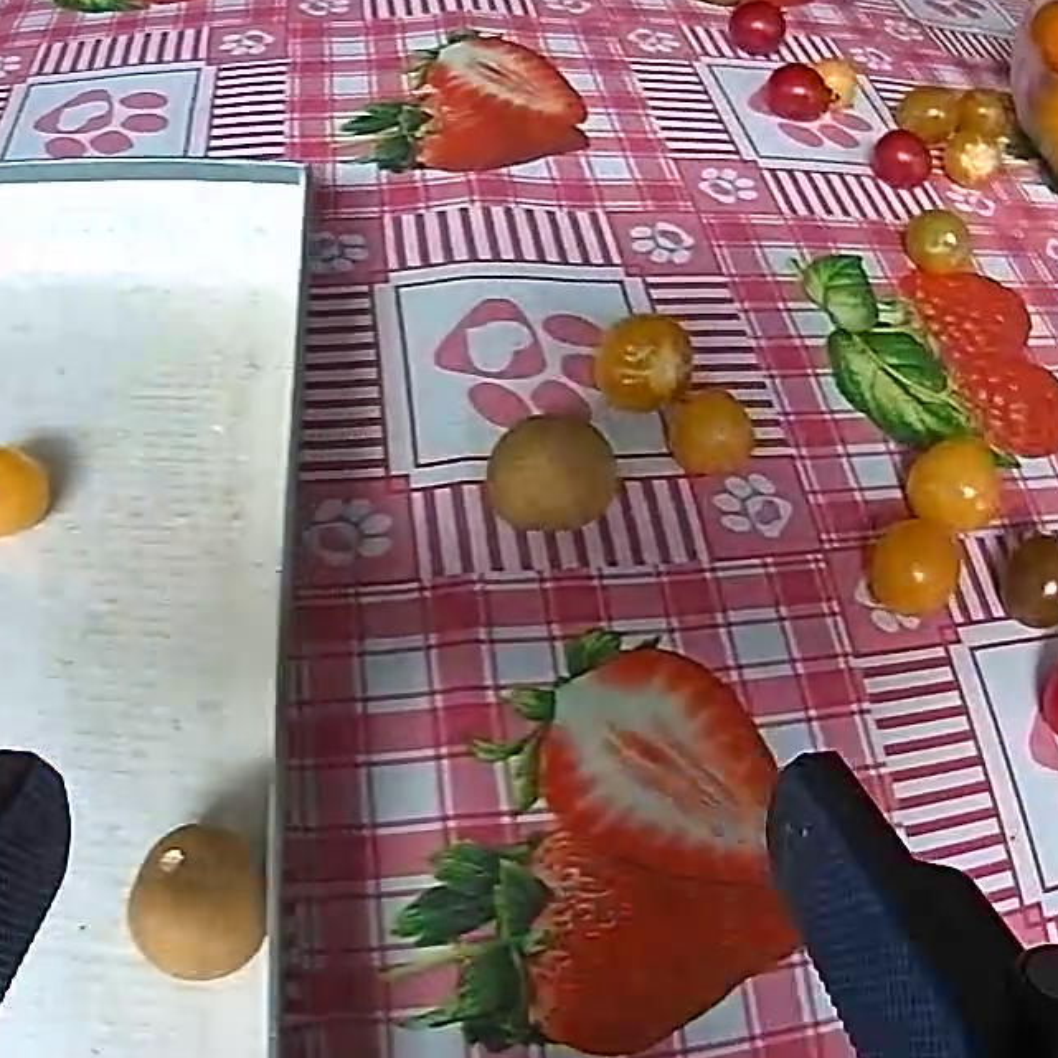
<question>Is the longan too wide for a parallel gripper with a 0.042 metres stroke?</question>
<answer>No.</answer>
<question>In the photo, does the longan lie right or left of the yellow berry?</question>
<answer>Right.</answer>
